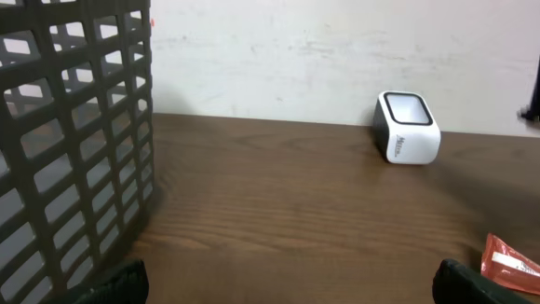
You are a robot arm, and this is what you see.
the small orange foil snack packet at <506, 267> left or right of hand ... right
axial distance tip to the small orange foil snack packet at <506, 267> ... 6 inches
